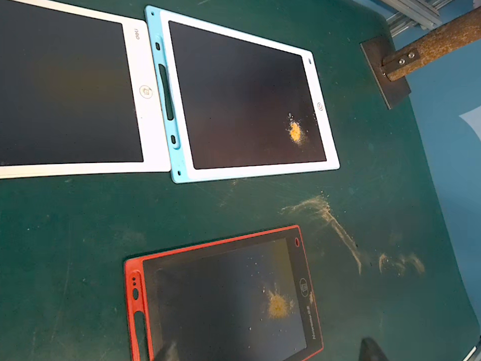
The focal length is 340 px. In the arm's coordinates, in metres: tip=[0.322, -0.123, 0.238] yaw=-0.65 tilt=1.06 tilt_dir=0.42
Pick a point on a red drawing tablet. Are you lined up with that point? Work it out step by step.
Red drawing tablet: at (223, 298)
Going straight down, the gripper lands at: (76, 316)
Error right in the image ≈ 0.129 m
Error up in the image ≈ 0.012 m
Image right, in the arm's axes = (cos(yaw), sin(yaw)) = (cos(-0.65), sin(-0.65)) = (0.796, -0.605)
Image up, in the arm's axes = (-sin(yaw), cos(yaw)) = (0.605, 0.796)
Move = error right × image right + error up × image up = 0.129 × (0.796, -0.605) + 0.012 × (0.605, 0.796) = (0.110, -0.068) m
New position = tip + move = (0.322, -0.123) + (0.110, -0.068) = (0.432, -0.191) m
Distance to move = √(0.110² + (-0.068)²) = 0.129 m
Lined up (within 0.02 m)? 0.129 ≥ 0.02, so no
